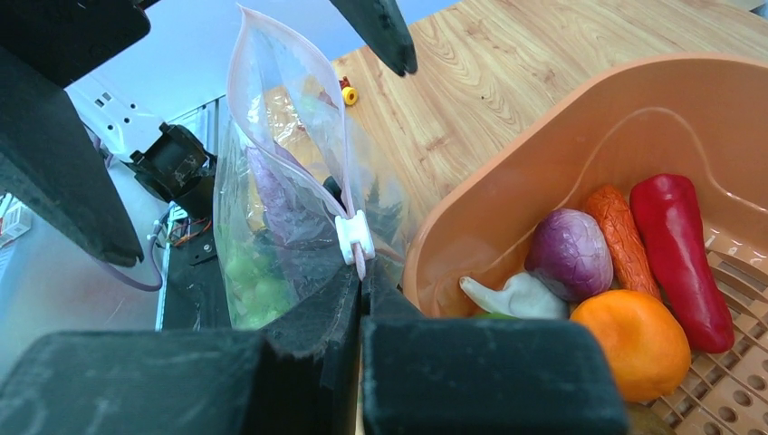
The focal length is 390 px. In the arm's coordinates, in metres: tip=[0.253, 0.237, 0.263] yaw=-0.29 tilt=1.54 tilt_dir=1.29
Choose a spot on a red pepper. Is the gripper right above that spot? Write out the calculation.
Red pepper: at (662, 198)
Where the gripper would land: (364, 262)
Gap right in the picture ≈ 0.192 m
Gap up in the picture ≈ 0.123 m
Picture right, in the arm's axes = (cos(yaw), sin(yaw)) = (cos(-0.29), sin(-0.29)) = (0.958, -0.286)
Picture up, in the arm's axes = (-sin(yaw), cos(yaw)) = (0.286, 0.958)
Move = gap right · picture right + gap up · picture up = 0.192 · (0.958, -0.286) + 0.123 · (0.286, 0.958) = (0.219, 0.063) m
New position = tip + move = (0.253, 0.237) + (0.219, 0.063) = (0.472, 0.300) m
Length of the move = √(0.219² + 0.063²) = 0.228 m
Lined up (within 0.02 m)? 0.228 ≥ 0.02, so no
